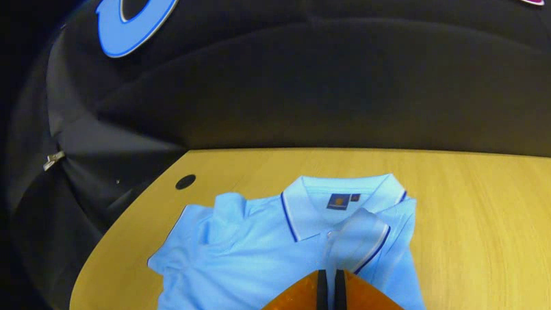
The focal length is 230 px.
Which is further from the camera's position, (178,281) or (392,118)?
(392,118)

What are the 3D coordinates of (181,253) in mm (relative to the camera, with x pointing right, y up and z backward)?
(-144, -151, -267)

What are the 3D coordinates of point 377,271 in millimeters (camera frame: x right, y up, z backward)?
(93, -128, -167)

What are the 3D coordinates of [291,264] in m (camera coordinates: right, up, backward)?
(0.012, -0.135, -0.213)

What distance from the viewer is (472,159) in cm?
25.6

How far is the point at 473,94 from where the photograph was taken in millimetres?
207

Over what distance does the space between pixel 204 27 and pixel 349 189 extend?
1.174 feet

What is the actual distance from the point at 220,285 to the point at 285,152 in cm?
30.1

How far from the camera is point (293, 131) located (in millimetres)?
402

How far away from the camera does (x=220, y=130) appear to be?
1.540 feet

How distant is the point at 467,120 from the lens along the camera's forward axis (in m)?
0.242

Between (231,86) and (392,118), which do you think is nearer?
(392,118)

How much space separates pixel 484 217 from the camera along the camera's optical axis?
0.522 feet

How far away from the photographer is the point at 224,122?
44.3 centimetres

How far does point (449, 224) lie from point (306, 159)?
0.265 meters

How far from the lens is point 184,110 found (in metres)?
0.440

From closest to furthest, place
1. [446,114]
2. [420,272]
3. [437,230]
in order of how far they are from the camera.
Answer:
[420,272] < [437,230] < [446,114]

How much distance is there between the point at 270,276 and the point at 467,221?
0.240 m

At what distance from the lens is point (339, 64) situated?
269mm

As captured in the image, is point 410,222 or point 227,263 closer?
point 410,222

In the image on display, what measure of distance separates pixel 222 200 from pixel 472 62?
41.7cm

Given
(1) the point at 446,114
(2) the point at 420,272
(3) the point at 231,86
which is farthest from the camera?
(3) the point at 231,86

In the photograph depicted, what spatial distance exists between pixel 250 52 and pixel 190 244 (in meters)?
0.323
